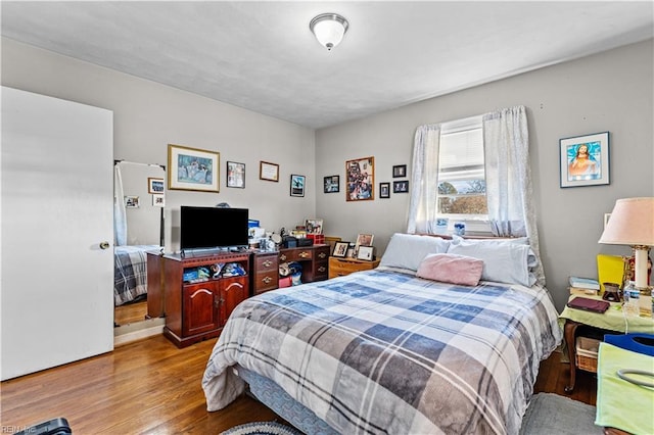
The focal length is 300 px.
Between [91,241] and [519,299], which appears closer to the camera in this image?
[519,299]

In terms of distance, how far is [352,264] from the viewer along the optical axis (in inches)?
151

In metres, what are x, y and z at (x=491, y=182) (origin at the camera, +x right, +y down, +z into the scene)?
(1.68, -0.36, 3.07)

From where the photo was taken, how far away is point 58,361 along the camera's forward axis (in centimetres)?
244

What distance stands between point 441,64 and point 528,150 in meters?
1.17

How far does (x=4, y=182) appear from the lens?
7.32 feet

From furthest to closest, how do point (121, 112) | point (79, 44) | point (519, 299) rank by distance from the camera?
point (121, 112), point (79, 44), point (519, 299)

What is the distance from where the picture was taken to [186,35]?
2314 millimetres

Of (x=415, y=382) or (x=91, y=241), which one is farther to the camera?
(x=91, y=241)

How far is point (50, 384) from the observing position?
219 centimetres

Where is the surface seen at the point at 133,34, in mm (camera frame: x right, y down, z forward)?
(-1492, -1413, 2305)

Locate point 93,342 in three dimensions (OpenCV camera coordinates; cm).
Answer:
(-204, 109, 261)

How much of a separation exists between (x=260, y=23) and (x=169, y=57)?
104 centimetres

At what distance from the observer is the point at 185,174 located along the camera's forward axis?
11.1 feet

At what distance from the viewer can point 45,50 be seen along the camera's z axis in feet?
8.33

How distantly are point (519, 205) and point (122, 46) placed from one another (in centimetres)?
381

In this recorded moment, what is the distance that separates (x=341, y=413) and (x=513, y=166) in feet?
9.08

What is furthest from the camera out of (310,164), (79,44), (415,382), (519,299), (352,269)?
(310,164)

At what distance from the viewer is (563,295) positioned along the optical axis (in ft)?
8.89

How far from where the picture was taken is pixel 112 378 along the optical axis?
227 cm

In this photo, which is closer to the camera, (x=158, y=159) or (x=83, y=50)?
(x=83, y=50)

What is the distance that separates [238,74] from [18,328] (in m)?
2.79

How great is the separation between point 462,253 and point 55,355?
356 centimetres
